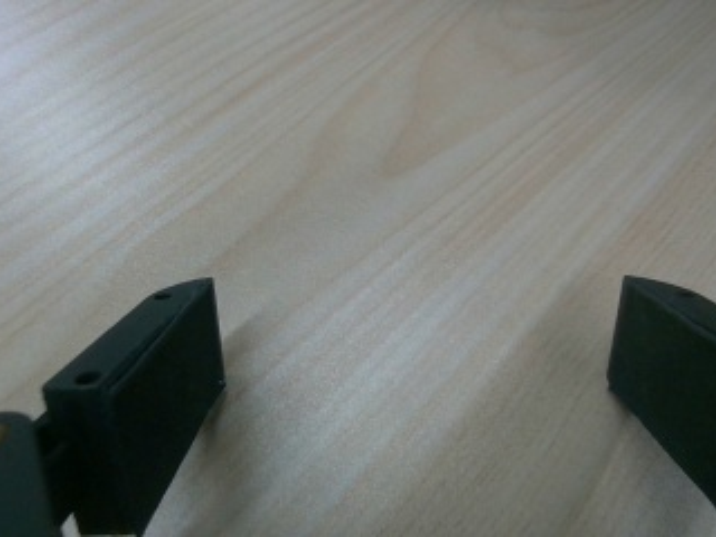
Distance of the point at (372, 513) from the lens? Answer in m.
Approximately 0.093 m.
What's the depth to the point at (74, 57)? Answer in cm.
15.8 cm or so.
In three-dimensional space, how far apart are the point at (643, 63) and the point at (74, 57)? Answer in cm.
That's roughly 18.2 cm.
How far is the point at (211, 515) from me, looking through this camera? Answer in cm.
9.4 cm, roughly.
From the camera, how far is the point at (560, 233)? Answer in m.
Roughly 0.121 m.
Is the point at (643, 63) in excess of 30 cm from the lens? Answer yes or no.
no
